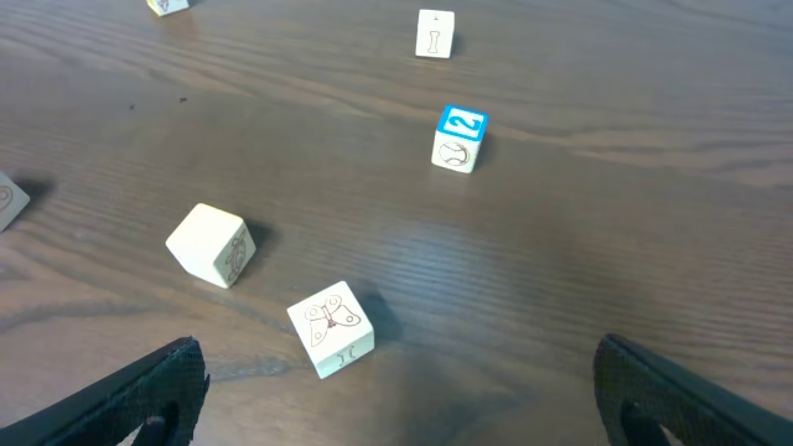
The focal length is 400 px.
- After a horizontal mirror of the image, is the cream block at pixel <212, 243> found to the left or right of the tilted butterfly block at pixel <331, 327>?
- Right.
- If the tilted butterfly block at pixel <331, 327> and the cream block at pixel <212, 243> exchange spots in this image, where does the tilted butterfly block at pixel <331, 327> sit relative to the cream block at pixel <212, 243>, right or left?
- Left.
